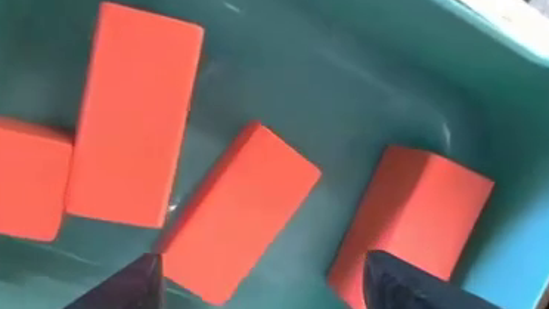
**Question:** From the camera's view, to sweep the orange-red block near (425,197) away from the gripper, do you sweep to the left?
A) yes B) no
**Answer:** B)

**Question:** If a box is put right beside the red block near (146,45) on its right-hand side in the picture, is it horizontally closer to the orange-red block near (425,197) than the red block near (146,45) is?
A) yes B) no
**Answer:** A)

**Question:** Because of the red block near (146,45), which side of the frame is the risky lane, left or right?
A) right B) left
**Answer:** B)

